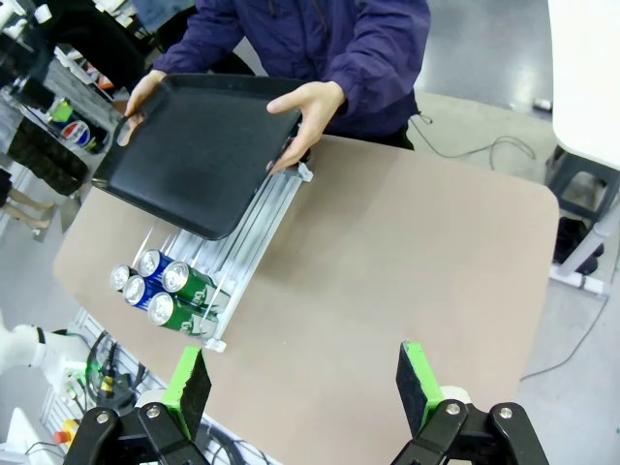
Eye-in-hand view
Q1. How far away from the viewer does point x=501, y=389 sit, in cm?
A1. 43 cm

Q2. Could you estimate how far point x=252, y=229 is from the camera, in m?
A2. 0.67 m

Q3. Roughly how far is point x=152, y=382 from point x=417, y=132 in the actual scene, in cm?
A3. 162 cm

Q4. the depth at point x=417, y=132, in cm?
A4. 172 cm

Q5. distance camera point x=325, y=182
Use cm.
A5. 67 cm

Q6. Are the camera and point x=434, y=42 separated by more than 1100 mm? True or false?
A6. true

